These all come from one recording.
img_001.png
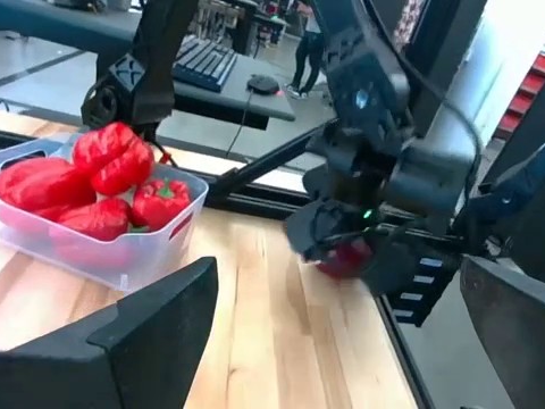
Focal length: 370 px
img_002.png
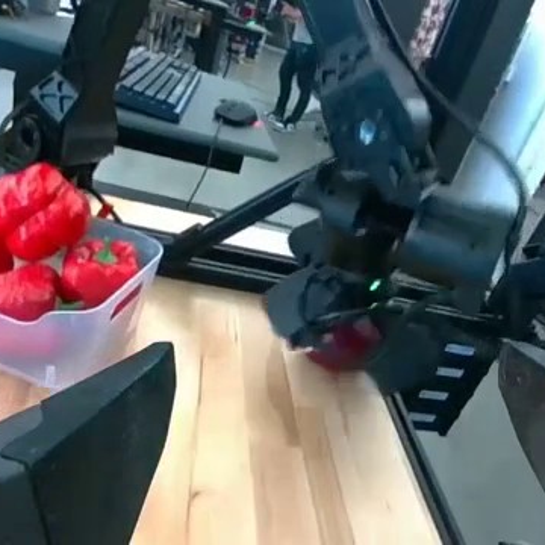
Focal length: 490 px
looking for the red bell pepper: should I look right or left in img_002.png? left
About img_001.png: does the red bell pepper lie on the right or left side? left
